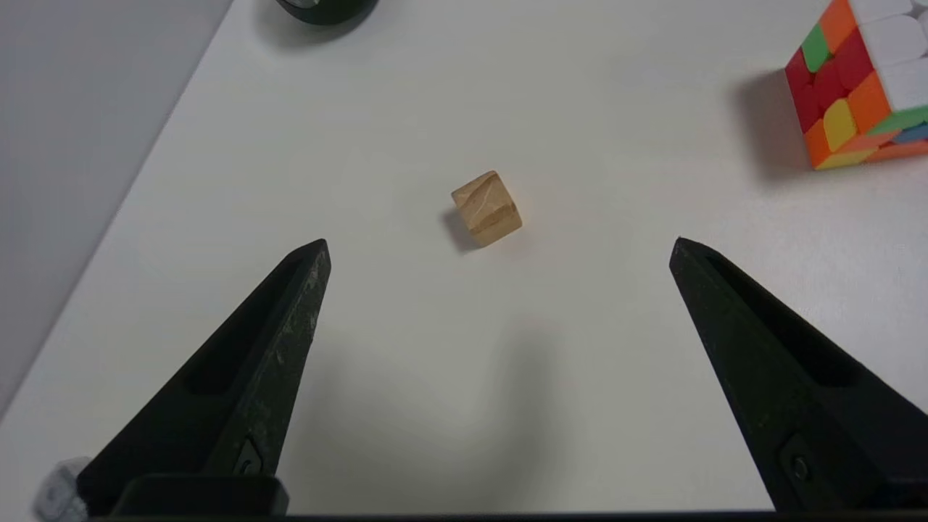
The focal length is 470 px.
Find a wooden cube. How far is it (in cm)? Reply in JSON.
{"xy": [486, 209], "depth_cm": 22.3}
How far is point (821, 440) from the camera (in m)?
0.071
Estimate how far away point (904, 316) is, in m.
0.195
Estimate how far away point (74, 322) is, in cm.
30.8
